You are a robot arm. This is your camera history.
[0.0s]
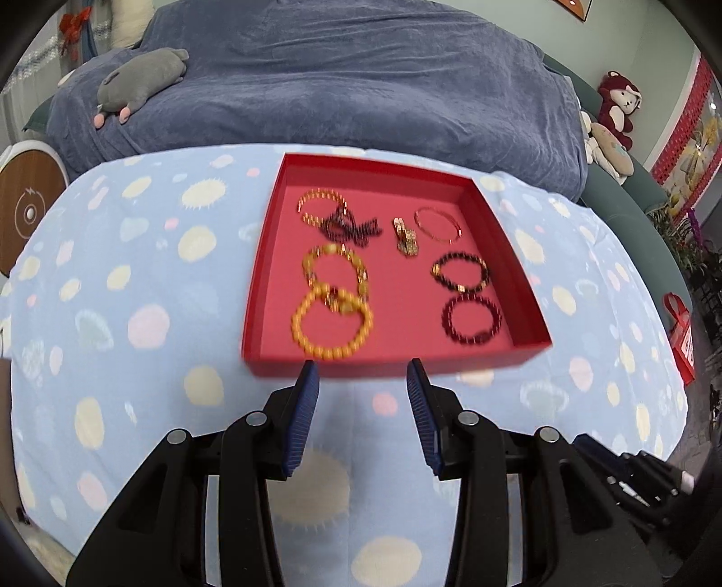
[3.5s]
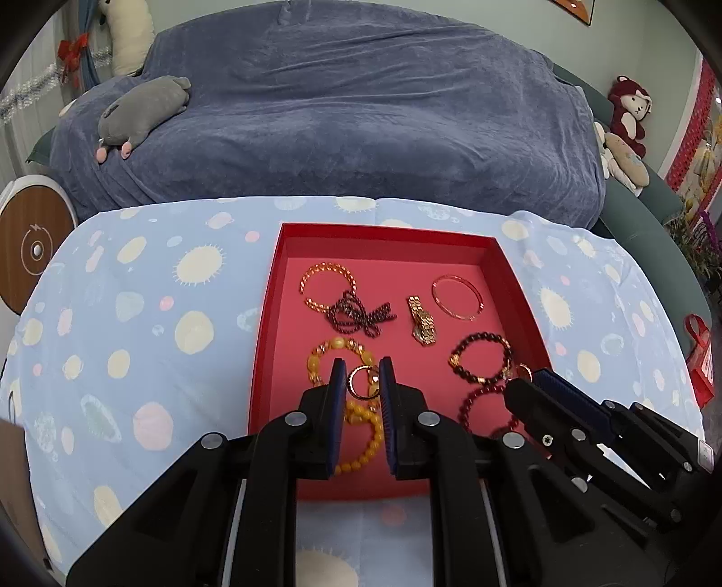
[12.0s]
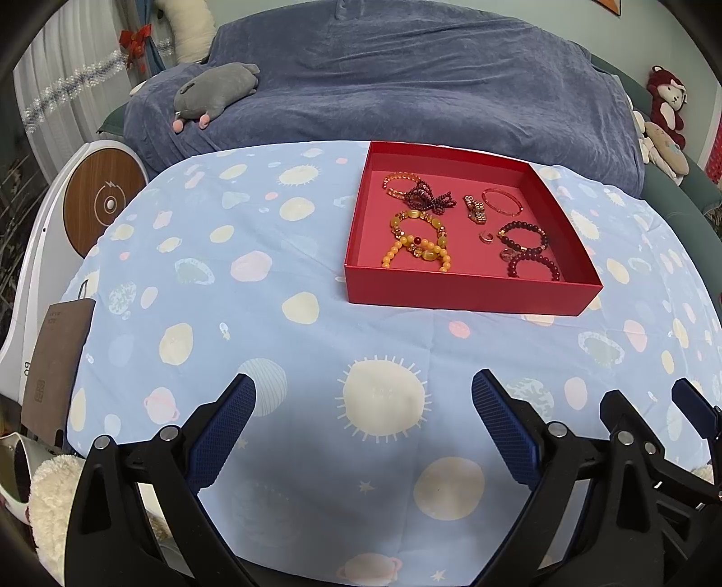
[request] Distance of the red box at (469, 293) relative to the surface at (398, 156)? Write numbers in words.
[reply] twenty-four centimetres
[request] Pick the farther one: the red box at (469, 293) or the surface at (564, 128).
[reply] the surface at (564, 128)
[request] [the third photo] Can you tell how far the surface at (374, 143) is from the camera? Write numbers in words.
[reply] thirty-four centimetres
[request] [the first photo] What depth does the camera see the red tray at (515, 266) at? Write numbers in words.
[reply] twenty-five centimetres
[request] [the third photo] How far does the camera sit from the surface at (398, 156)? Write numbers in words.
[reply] thirty-six centimetres
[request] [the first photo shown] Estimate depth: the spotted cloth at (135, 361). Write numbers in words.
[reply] seventeen centimetres
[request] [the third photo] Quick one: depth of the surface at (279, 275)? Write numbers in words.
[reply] twenty-six centimetres
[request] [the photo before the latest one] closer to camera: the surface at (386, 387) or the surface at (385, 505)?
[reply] the surface at (386, 387)
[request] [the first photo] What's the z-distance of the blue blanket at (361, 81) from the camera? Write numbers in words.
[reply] seventy-nine centimetres
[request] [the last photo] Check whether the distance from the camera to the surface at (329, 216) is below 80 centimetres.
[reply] yes
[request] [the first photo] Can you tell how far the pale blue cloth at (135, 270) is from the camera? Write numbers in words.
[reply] twenty-two centimetres
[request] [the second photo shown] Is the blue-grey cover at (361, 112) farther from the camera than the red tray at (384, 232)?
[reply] yes
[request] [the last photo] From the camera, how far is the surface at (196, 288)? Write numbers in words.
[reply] twenty-six centimetres
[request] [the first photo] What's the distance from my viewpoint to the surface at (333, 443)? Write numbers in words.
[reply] seventeen centimetres
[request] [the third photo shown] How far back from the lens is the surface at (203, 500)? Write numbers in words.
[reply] fourteen centimetres
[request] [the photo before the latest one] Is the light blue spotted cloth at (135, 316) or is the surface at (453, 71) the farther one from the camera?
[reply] the surface at (453, 71)
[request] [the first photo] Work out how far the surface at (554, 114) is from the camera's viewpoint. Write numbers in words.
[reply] eighty-six centimetres
